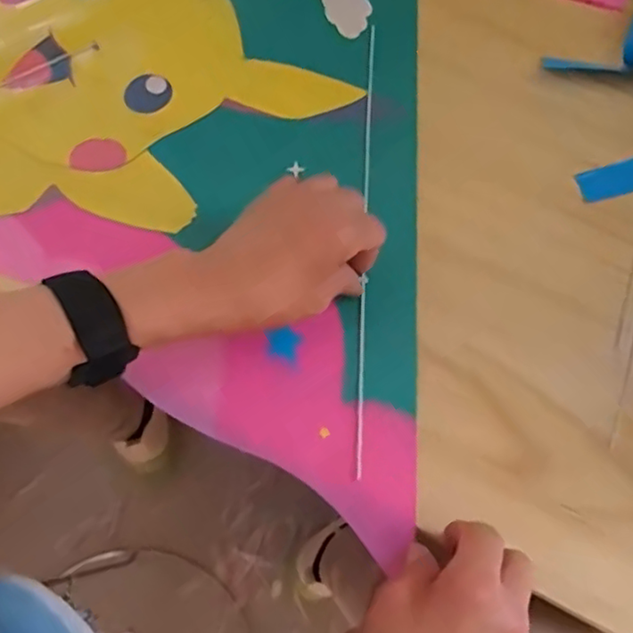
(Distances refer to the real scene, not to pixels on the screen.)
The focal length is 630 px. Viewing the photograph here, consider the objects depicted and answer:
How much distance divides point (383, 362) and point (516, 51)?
0.929ft

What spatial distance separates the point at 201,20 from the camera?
51.5cm

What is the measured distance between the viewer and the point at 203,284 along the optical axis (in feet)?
1.143

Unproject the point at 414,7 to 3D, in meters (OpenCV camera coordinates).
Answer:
(0.081, -0.257, 0.526)

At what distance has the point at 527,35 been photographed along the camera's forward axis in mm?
516

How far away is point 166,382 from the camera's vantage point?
1.407ft

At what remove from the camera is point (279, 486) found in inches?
35.06

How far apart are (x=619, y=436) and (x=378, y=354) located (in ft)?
0.547

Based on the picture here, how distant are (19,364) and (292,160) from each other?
264 mm

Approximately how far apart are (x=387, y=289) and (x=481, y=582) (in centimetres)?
21.2

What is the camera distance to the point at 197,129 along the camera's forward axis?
0.490 meters

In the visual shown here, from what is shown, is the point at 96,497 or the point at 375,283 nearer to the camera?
the point at 375,283

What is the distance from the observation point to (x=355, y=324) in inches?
17.36

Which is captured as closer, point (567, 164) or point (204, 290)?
point (204, 290)

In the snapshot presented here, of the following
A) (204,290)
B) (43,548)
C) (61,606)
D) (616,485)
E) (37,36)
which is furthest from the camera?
(43,548)

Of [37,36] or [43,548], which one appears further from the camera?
[43,548]

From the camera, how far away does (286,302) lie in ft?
1.201

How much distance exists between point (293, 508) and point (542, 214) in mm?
571

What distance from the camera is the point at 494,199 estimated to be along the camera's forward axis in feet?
1.553

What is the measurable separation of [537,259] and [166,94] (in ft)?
1.024

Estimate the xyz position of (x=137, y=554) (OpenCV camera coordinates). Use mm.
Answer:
(-245, 327, 868)

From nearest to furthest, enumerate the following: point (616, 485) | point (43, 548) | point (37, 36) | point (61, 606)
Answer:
point (616, 485)
point (61, 606)
point (37, 36)
point (43, 548)

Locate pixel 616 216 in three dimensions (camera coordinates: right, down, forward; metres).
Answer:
(0.221, -0.074, 0.467)
